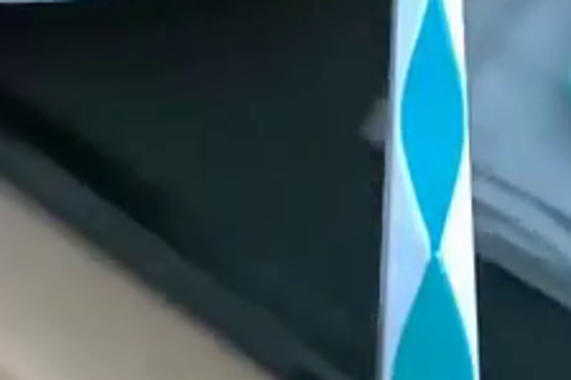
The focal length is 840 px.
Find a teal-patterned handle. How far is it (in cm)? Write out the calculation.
Position in the image: (429, 212)
Endpoints: (383, 263), (472, 263)
Size in pixels = 472 - 383 = 89 px
True size ≈ 1.1 cm
Depth = focal length · true size / size in pixels = 840 · 1.1 / 89 = 10.4 cm
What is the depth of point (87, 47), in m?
0.220
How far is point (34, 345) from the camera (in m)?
0.218
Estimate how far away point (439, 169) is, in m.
0.113
